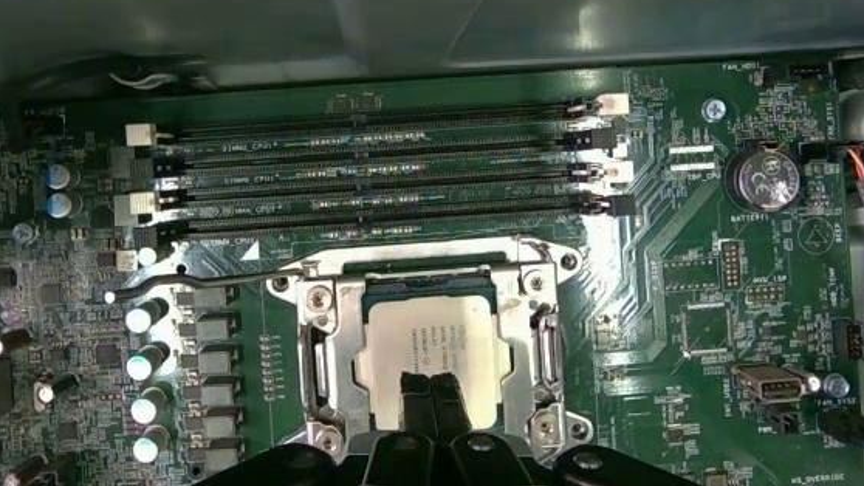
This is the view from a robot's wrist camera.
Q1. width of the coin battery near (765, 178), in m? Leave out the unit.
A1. 0.025

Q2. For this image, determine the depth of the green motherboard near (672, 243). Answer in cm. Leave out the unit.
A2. 20.2

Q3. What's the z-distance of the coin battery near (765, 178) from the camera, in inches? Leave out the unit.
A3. 7.7

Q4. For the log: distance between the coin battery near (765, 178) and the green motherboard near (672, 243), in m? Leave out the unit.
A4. 0.036

